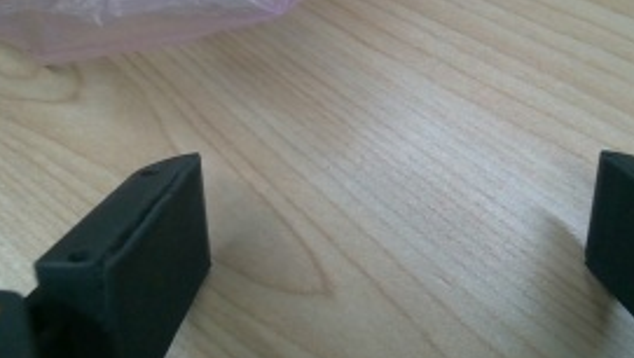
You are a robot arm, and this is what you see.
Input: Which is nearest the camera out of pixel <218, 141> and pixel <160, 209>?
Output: pixel <160, 209>
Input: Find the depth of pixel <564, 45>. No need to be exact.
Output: approximately 0.12 m
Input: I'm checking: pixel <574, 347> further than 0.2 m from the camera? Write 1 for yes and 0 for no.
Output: 0
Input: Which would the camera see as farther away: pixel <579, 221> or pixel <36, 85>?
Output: pixel <36, 85>
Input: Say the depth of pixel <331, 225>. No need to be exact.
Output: approximately 0.11 m
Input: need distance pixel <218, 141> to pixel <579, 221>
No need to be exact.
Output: approximately 0.08 m
